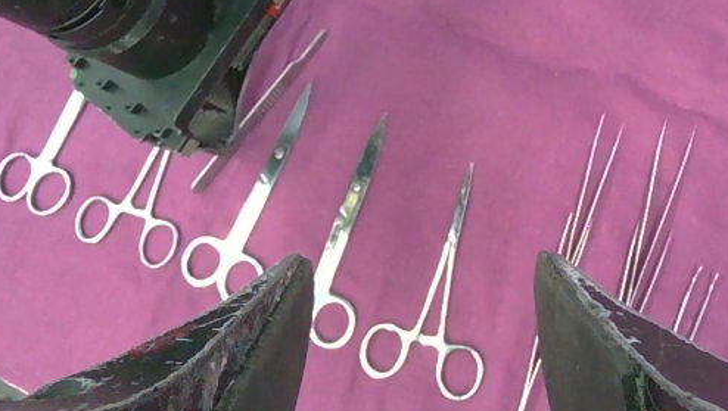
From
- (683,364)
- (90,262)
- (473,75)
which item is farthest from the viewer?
(90,262)

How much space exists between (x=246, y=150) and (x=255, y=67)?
5.4 centimetres

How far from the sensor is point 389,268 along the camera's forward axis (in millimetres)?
357

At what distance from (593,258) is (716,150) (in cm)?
9.0

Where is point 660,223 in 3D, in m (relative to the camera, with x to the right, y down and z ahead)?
(0.157, 0.010, 0.321)

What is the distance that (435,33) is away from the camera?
1.237 feet

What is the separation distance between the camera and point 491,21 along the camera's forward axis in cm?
37.0

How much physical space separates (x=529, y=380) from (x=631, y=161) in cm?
13.0

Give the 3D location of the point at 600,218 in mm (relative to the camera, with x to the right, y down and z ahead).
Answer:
(128, 7, 332)

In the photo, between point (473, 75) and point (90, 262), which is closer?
point (473, 75)

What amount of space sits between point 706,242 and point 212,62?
0.848 feet

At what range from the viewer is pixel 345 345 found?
13.97 inches

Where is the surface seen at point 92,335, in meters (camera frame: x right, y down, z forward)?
(-0.156, 0.075, 0.394)

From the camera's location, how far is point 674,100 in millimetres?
334

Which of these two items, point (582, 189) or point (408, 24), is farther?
point (408, 24)

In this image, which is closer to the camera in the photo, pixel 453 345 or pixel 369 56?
pixel 453 345

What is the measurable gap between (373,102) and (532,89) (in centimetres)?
9.4

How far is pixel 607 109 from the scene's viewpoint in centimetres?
34.2

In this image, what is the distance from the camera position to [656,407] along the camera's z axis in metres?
0.07

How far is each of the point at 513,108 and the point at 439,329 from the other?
0.428ft

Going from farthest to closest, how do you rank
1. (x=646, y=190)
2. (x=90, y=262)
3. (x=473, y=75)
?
(x=90, y=262) → (x=473, y=75) → (x=646, y=190)

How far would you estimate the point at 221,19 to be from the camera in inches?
10.88

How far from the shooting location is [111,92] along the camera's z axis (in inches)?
11.64
